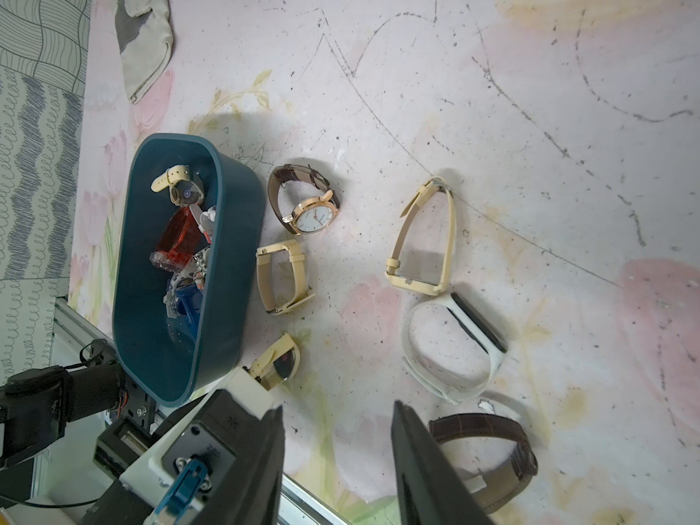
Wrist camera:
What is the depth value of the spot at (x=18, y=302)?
It's about 21.1 in away.

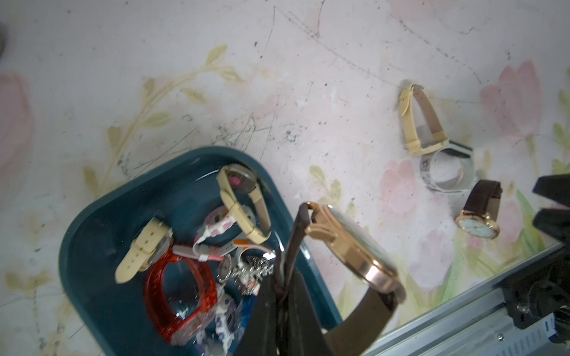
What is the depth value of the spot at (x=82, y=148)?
It's about 7.6 in away.

